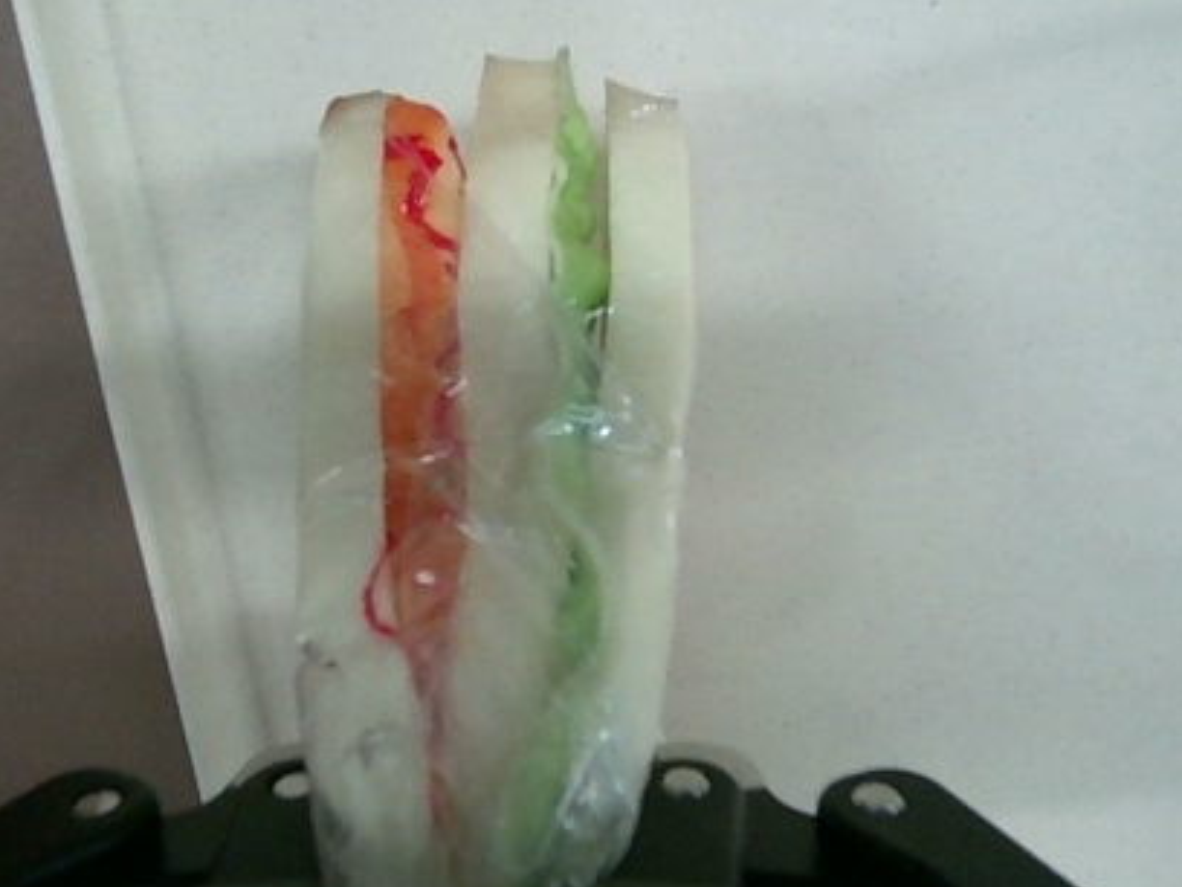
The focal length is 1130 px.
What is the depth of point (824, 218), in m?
0.202
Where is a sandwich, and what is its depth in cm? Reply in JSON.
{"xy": [496, 526], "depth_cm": 13.0}
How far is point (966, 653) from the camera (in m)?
0.216
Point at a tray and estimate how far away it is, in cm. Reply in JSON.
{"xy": [1061, 204], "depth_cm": 19.8}
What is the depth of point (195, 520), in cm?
22.1
